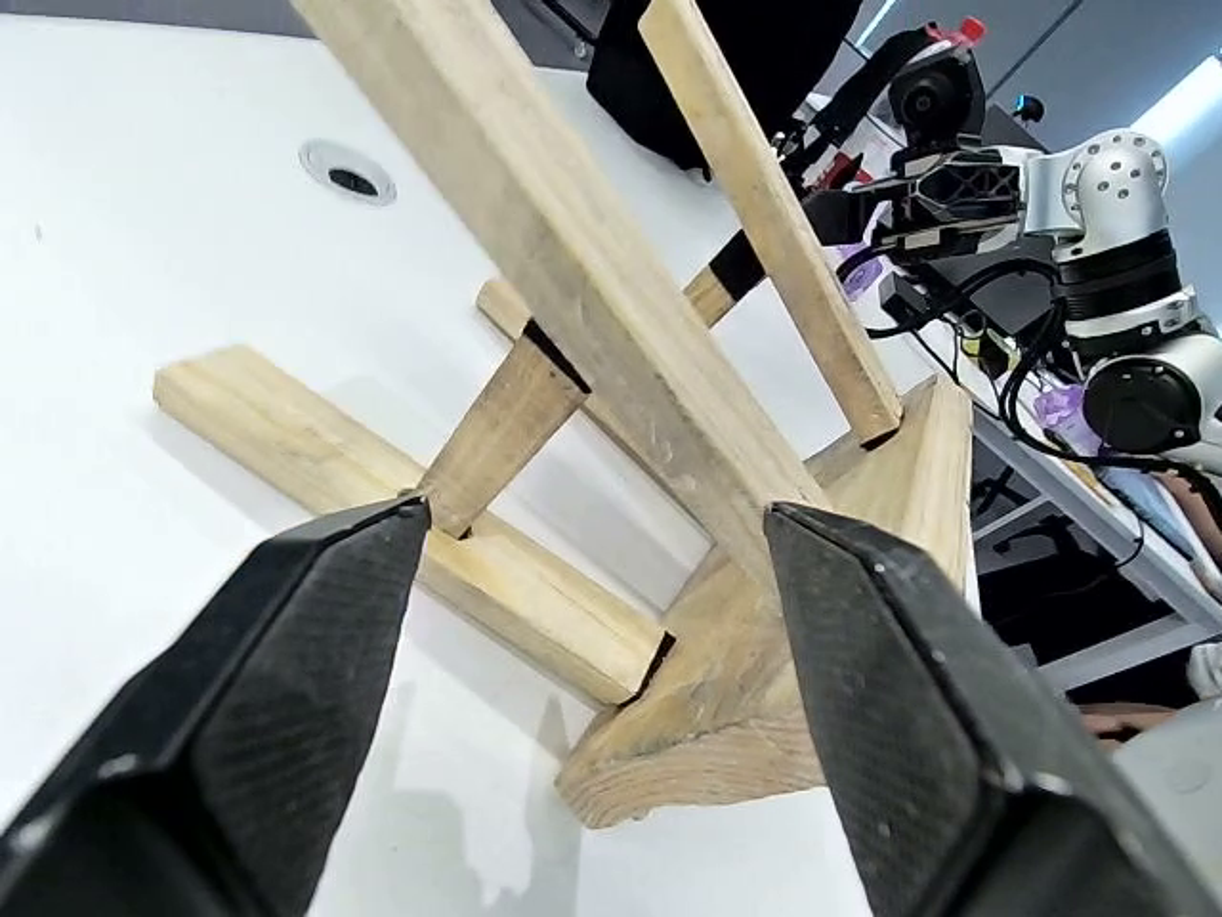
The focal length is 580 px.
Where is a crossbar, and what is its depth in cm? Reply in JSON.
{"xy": [503, 409], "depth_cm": 18.5}
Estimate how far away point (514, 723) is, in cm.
22.3
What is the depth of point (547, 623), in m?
0.226
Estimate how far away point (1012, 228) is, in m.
0.374
